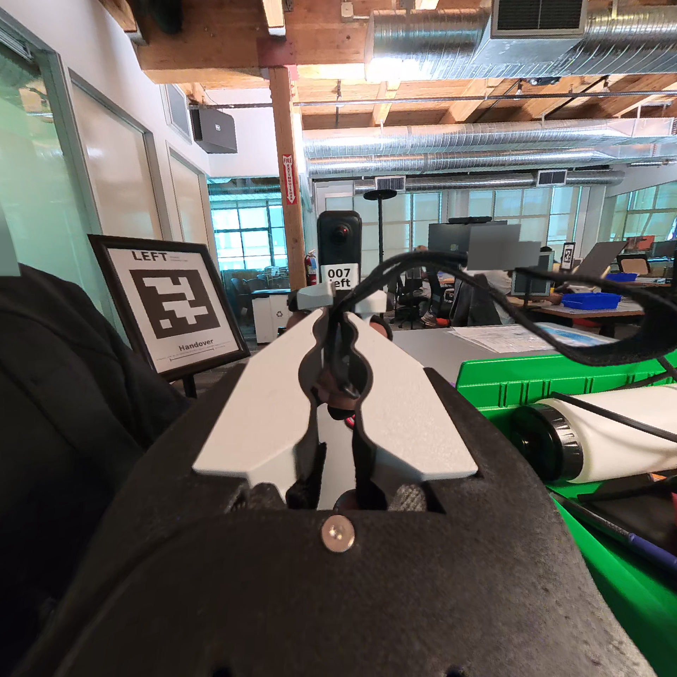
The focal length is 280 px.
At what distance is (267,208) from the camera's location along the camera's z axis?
4.874 m

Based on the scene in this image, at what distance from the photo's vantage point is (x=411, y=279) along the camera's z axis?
4.296 meters

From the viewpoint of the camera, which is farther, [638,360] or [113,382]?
[113,382]

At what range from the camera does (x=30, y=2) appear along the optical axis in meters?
1.580

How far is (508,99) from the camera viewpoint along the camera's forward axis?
150.28 inches

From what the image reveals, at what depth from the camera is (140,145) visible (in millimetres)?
2635

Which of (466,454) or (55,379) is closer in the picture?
(466,454)

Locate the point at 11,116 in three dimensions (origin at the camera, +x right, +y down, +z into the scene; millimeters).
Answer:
(-1912, -1296, 1661)

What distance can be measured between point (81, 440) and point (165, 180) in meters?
3.441

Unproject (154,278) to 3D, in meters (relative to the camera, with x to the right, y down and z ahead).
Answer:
(-0.392, -0.129, 0.604)

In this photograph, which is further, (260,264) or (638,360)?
(260,264)

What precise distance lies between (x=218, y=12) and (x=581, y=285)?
392.1 centimetres

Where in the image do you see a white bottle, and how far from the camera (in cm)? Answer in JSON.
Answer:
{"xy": [604, 432], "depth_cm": 22.9}

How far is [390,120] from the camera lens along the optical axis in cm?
433.4

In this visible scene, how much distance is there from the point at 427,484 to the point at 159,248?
0.744 meters

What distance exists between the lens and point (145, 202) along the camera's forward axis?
104.58 inches

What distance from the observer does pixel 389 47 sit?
2.110 metres

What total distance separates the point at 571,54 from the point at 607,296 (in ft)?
6.222
